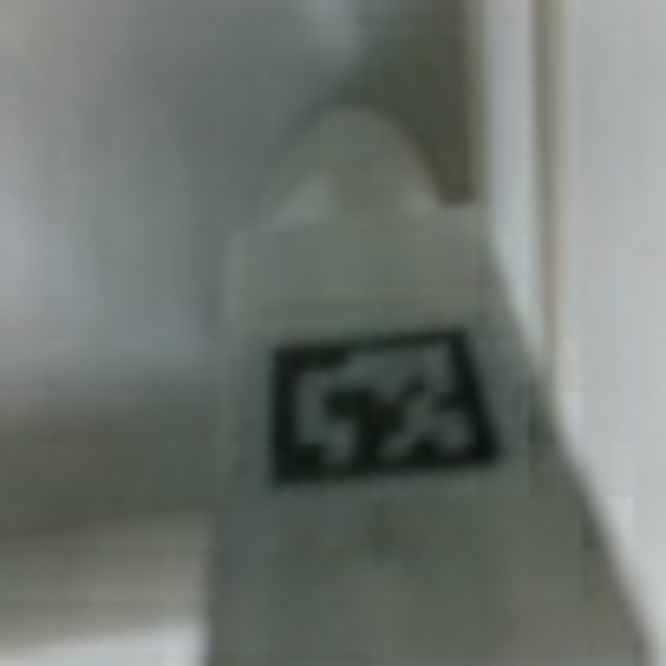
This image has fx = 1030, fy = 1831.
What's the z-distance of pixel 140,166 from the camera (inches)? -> Maybe 6 inches.
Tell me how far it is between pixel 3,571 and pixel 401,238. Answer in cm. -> roughly 8 centimeters
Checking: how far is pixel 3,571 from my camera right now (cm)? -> Approximately 16 centimeters.
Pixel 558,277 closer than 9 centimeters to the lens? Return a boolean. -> False
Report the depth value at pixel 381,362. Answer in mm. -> That's 101 millimeters.
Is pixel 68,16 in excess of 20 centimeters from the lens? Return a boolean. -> False
